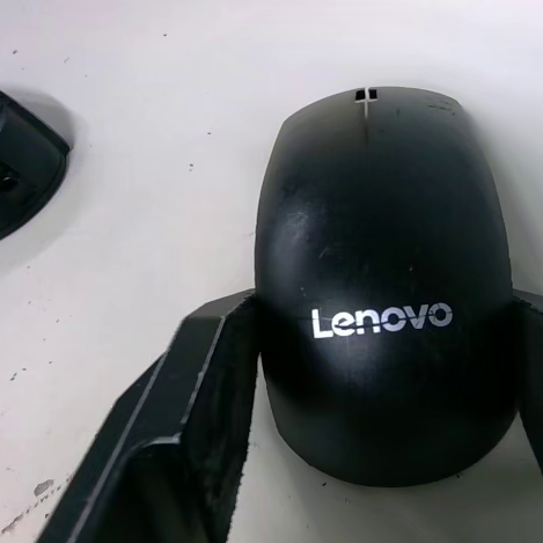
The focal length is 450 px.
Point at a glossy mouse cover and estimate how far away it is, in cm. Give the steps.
Pixel: (382, 261)
Endpoints: (259, 297), (510, 276)
Size in the image = sqrt((510 - 259)**2 + (297 - 276)**2) = 252 px
Actual size ~ 5.3 cm
Distance = focal length * actual size / size in the image = 450 * 5.3 / 252 = 9.5 cm
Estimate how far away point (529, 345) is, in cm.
8.2
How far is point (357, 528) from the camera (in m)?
0.085
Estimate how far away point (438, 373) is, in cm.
8.3
